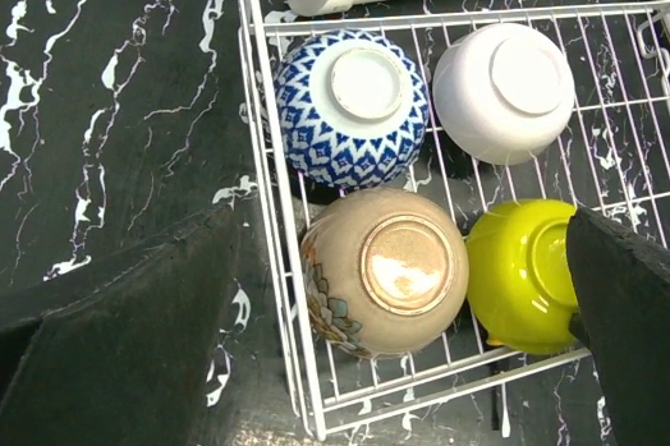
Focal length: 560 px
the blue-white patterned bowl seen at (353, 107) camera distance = 343 mm
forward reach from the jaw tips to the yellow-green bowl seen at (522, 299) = 71 mm
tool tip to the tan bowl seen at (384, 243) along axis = 83 mm
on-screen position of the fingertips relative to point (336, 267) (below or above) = above
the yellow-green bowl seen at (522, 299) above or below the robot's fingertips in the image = below
